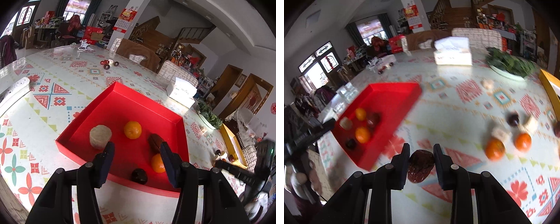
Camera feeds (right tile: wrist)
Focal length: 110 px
(1) The date at x=420, y=165 vs pixel x=406, y=81: is the first one nearer the camera?
Solution: yes
(2) What's the camera's distance to pixel x=365, y=50 (millimeters)? Digits only.
Solution: 2645
(3) Pixel x=361, y=113 is how far from the camera (millimeters)? Digits only.
Solution: 260
(4) how far away is pixel x=437, y=105 from the camera in this shot
Use millimeters. Digits only.
Solution: 241
(5) how far away is pixel x=500, y=93 from the camera in this shot
Use millimeters. Digits only.
Solution: 209
